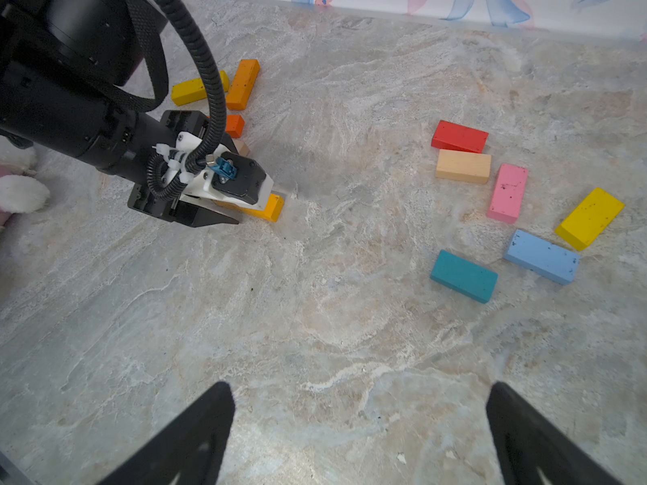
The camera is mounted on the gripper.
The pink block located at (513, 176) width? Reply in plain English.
31 millimetres

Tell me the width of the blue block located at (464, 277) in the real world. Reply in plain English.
About 32 millimetres, judging by the image.

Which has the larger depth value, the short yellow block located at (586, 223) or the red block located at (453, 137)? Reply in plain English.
the red block

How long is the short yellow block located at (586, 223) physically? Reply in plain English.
About 65 millimetres.

